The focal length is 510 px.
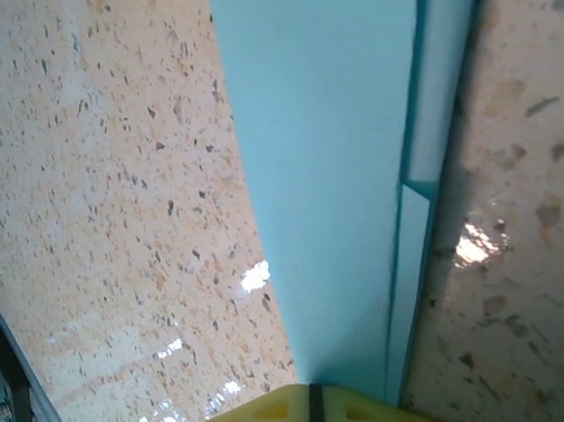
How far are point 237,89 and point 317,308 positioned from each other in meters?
0.040

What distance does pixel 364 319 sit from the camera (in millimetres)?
78

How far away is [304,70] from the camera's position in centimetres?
7.5

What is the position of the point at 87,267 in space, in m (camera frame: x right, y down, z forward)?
(-0.065, 0.019, 0.174)

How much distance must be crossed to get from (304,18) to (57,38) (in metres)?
0.099

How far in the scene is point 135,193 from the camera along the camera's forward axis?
13.2 cm

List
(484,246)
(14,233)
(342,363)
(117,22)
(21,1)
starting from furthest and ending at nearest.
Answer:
(14,233)
(21,1)
(117,22)
(342,363)
(484,246)

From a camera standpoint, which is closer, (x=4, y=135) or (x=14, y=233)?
(x=4, y=135)

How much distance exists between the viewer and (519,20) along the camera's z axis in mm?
52

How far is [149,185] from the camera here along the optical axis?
0.409 feet

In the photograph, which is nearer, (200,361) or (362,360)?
(362,360)

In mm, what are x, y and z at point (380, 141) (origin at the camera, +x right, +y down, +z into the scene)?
(13, -9, 68)

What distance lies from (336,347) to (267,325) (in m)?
0.021

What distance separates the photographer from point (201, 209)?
11.0 cm

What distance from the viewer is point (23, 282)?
0.248 metres

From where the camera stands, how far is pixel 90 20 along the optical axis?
0.416 ft

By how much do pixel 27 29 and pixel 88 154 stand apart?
47 mm

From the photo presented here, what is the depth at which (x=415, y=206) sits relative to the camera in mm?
67

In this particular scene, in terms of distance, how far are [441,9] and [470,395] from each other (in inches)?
2.00

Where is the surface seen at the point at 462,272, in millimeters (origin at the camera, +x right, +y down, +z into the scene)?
(24, 8, 65)

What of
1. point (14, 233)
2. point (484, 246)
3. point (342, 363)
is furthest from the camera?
point (14, 233)

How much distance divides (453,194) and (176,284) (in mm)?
82

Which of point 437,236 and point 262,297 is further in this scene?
point 262,297
